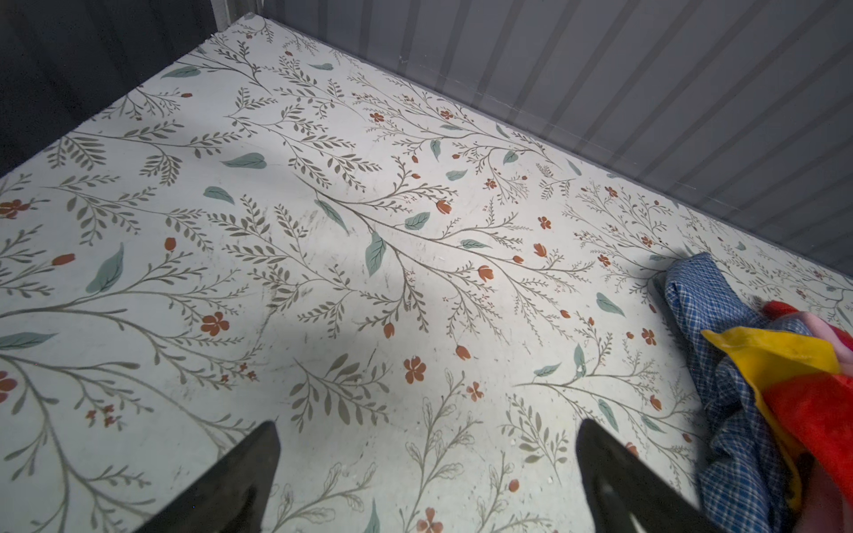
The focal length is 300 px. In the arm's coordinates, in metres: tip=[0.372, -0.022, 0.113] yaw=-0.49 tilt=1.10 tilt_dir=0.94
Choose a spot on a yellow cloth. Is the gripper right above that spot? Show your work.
Yellow cloth: pixel (775, 351)
Going straight down, the gripper lands at: (376, 463)
Gap right in the image: about 0.286 m
Gap up in the image: about 0.067 m
Image right, in the arm's axes = (cos(yaw), sin(yaw)) = (cos(-0.49), sin(-0.49)) = (0.882, -0.471)
Image up, in the arm's axes = (-sin(yaw), cos(yaw)) = (0.471, 0.882)
Move = gap right * image right + gap up * image up = 0.286 * (0.882, -0.471) + 0.067 * (0.471, 0.882) = (0.284, -0.076) m
Target = tip + move = (0.372, -0.022) + (0.284, -0.076) = (0.656, -0.098) m
Distance to move = sqrt(0.284^2 + (-0.076)^2) = 0.294 m
Lined up (within 0.02 m)? 0.294 >= 0.02, so no
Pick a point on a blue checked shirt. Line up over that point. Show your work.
Blue checked shirt: pixel (711, 304)
Going straight down, the gripper lands at: (376, 463)
Gap right in the image: about 0.298 m
Gap up in the image: about 0.119 m
Image right, in the arm's axes = (cos(yaw), sin(yaw)) = (cos(-0.49), sin(-0.49)) = (0.882, -0.471)
Image up, in the arm's axes = (-sin(yaw), cos(yaw)) = (0.471, 0.882)
Move = gap right * image right + gap up * image up = 0.298 * (0.882, -0.471) + 0.119 * (0.471, 0.882) = (0.319, -0.035) m
Target = tip + move = (0.372, -0.022) + (0.319, -0.035) = (0.691, -0.057) m
Distance to move = sqrt(0.319^2 + (-0.035)^2) = 0.321 m
Already lined up (within 0.02 m)? 0.321 >= 0.02, so no
